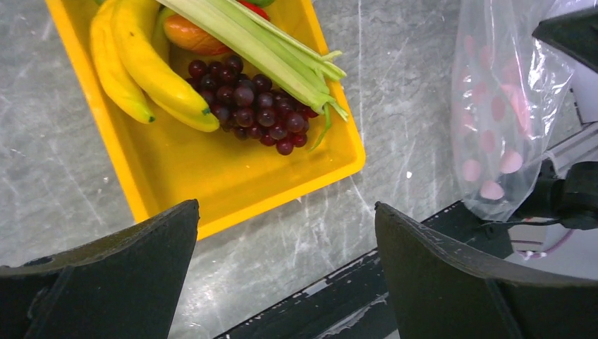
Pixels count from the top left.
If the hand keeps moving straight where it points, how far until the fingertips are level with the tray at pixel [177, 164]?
0.14 meters.
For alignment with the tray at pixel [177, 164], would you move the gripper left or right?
Left.
